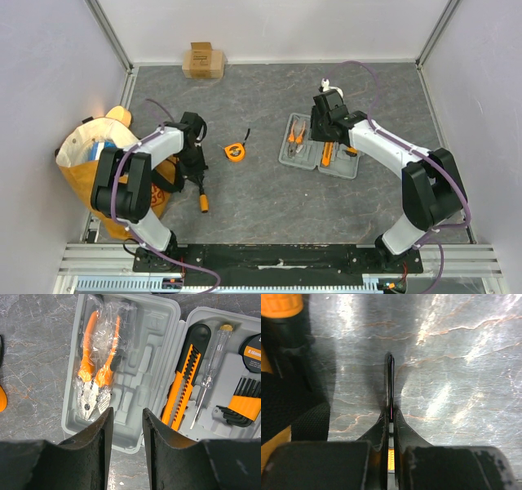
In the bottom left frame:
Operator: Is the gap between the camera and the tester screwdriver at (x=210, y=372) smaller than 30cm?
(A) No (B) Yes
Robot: B
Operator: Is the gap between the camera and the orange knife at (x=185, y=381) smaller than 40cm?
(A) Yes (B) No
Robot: A
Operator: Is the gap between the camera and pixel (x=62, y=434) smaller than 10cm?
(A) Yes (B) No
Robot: B
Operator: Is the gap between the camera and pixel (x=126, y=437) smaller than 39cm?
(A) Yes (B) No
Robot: A
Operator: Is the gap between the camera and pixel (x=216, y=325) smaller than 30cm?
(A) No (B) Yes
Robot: B
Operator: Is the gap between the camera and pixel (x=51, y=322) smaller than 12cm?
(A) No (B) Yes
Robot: A
